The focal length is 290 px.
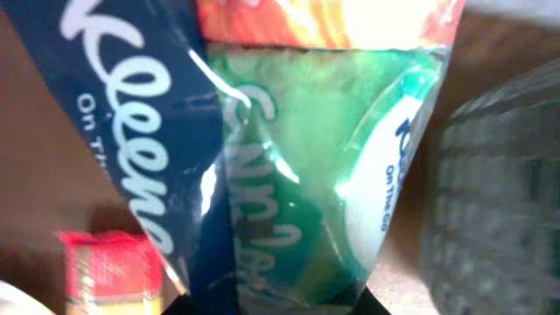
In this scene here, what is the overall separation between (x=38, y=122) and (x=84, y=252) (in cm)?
13.7

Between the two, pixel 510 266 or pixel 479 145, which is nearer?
pixel 510 266

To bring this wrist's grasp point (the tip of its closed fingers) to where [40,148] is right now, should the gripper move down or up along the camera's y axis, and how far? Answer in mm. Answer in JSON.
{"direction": "up", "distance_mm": 43}

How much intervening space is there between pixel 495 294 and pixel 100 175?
335 mm

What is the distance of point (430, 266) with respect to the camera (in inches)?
10.38

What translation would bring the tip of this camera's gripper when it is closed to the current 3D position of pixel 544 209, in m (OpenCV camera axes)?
(0.142, -0.006, 0.055)

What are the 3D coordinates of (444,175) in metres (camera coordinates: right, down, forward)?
(0.149, 0.016, 0.258)

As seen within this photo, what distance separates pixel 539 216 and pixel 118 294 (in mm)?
314

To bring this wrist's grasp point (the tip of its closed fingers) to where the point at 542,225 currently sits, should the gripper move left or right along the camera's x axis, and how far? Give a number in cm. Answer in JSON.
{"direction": "right", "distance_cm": 14.0}

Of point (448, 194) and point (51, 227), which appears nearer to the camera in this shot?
point (448, 194)

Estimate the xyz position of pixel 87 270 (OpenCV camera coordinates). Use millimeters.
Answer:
(-169, 98, 246)

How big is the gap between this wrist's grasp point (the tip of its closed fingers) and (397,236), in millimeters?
240

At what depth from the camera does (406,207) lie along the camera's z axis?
295 mm

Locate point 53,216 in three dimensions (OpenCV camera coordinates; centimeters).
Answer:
(-22.3, 5.7, 27.7)

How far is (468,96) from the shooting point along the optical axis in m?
0.294

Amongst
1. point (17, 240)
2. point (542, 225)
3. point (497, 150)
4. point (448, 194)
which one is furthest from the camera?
point (17, 240)

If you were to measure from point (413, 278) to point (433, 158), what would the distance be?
0.128m

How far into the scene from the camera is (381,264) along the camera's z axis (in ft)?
0.970

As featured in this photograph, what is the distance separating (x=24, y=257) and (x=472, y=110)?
436 mm

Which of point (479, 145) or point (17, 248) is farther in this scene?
point (17, 248)

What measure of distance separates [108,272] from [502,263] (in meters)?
0.299

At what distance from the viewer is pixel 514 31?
0.963ft

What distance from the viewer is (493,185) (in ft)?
0.627

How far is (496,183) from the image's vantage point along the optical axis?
0.189 metres

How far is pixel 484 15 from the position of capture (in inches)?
11.47

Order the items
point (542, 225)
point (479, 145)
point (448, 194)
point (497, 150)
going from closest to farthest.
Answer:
1. point (542, 225)
2. point (497, 150)
3. point (479, 145)
4. point (448, 194)

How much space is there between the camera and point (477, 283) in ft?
0.631
